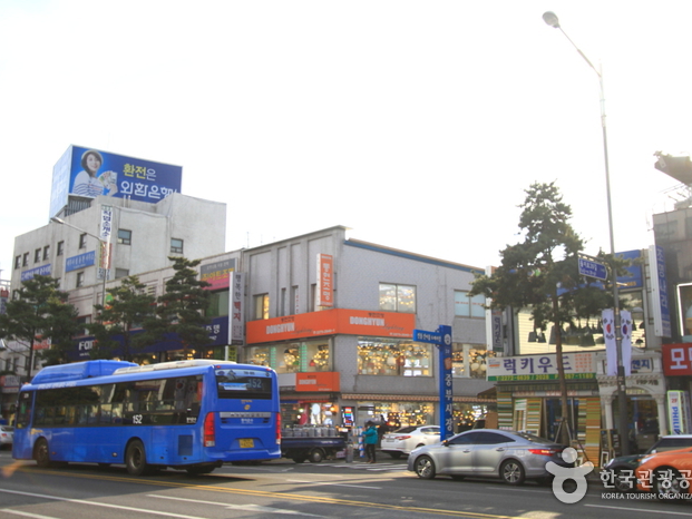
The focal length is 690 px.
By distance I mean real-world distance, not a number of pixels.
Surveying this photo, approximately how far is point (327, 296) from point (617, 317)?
18.1 m

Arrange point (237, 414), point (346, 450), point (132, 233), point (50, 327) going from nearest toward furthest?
point (237, 414) < point (346, 450) < point (50, 327) < point (132, 233)

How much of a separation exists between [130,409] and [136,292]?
97.6 ft

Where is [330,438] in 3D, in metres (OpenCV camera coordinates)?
(-0.59, 6.77, 26.21)

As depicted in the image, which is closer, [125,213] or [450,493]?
[450,493]

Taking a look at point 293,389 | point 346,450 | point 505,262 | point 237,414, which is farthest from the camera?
point 293,389

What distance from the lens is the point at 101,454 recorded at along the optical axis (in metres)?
19.3

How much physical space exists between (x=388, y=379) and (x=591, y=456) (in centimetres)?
1458

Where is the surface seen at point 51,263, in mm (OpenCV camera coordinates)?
(-25258, 339, 59194)

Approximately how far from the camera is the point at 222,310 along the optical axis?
4084cm

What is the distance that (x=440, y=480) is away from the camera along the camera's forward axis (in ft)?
60.1

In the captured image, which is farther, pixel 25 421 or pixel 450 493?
pixel 25 421

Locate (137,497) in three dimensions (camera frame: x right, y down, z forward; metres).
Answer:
(-4.00, 4.56, 13.23)

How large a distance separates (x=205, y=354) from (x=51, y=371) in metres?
17.5

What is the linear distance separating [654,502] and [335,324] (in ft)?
74.4

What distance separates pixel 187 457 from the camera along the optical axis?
16.7 m

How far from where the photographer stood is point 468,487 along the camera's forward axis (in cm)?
1609

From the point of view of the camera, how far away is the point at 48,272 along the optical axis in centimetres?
5938

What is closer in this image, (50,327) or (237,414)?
(237,414)

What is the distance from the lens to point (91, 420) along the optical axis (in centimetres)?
1987

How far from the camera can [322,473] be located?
20.4 metres

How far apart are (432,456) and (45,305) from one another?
34.9m

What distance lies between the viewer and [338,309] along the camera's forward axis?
116 feet
